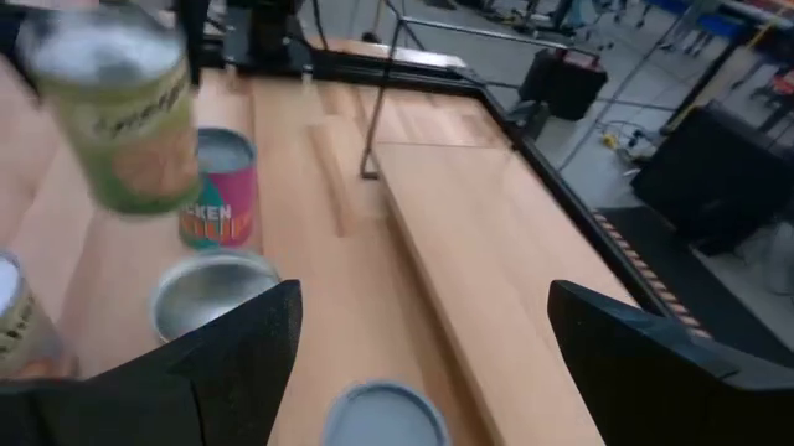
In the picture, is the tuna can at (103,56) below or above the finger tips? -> above
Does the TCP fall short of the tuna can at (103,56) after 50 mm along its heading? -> yes
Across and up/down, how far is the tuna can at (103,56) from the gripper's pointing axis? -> left: 139 mm and up: 64 mm
